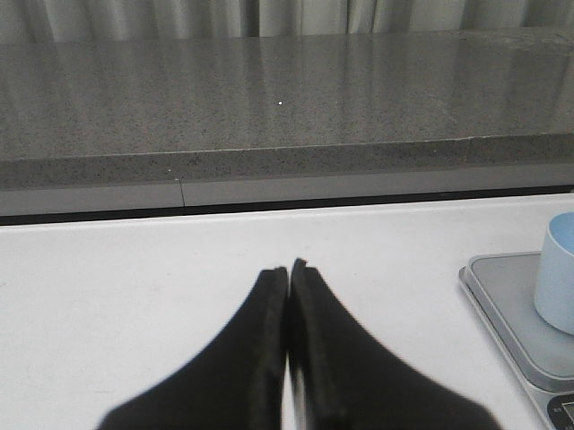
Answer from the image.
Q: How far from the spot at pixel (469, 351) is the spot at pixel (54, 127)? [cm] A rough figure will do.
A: 58
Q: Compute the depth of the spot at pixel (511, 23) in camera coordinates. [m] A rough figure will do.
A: 1.16
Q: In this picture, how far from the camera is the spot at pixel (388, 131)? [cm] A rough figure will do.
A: 59
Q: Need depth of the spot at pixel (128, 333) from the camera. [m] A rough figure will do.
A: 0.43
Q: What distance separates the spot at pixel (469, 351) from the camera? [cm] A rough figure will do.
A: 40
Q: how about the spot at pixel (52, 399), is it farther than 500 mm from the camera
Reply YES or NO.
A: NO
